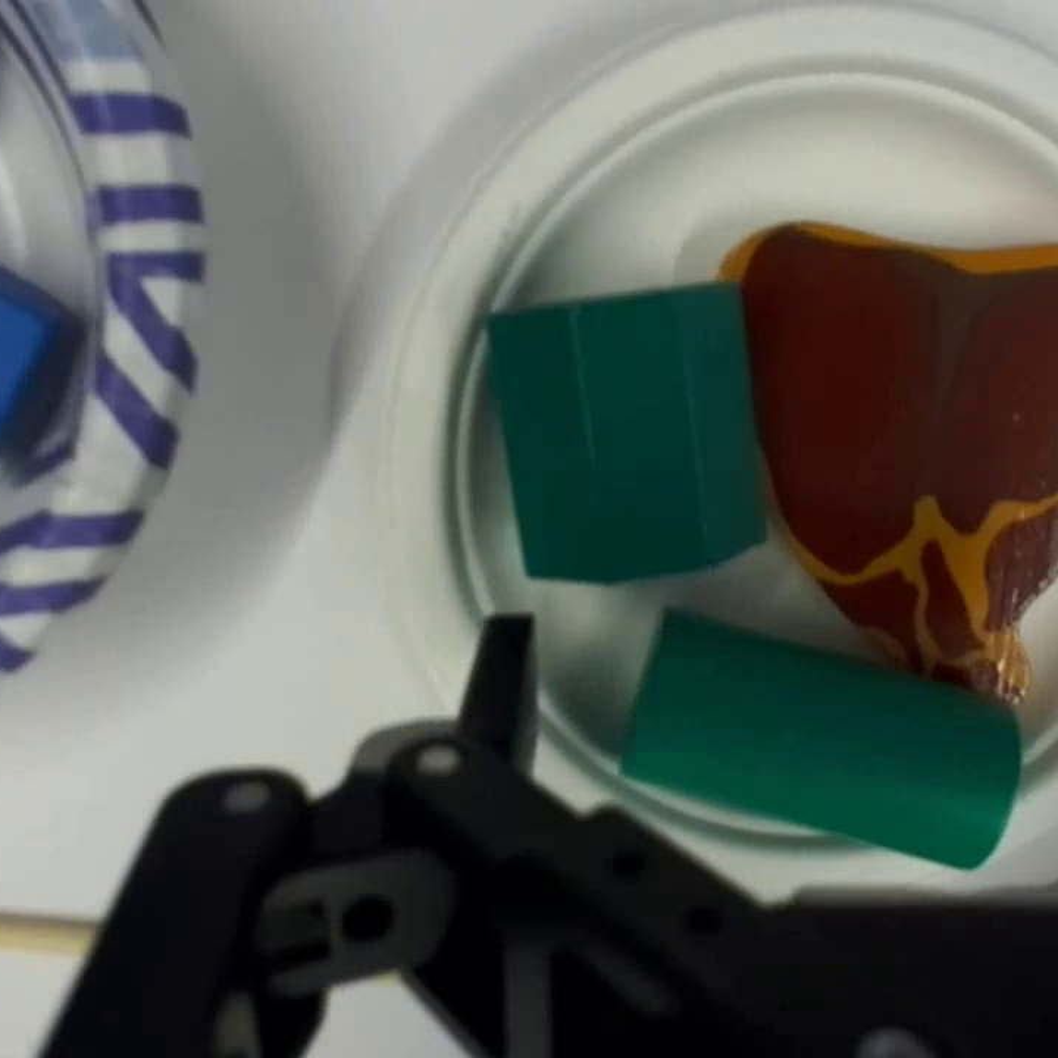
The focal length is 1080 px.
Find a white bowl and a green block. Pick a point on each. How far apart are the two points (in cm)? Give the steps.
White bowl: at (28, 152), depth ≈ 16.6 cm
Green block: at (616, 369), depth ≈ 15.4 cm
Gap across the image ≈ 9.7 cm
Depth gap = 16.6 − 15.4 = 1.2 cm
Distance = √(gap across the image² + depth gap²) = √(9.7² + 1.2²) = 9.8 cm
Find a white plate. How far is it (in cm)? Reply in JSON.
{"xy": [877, 119], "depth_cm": 17.7}
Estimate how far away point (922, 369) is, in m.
0.171
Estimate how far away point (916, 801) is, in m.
0.176
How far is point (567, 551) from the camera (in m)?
0.162
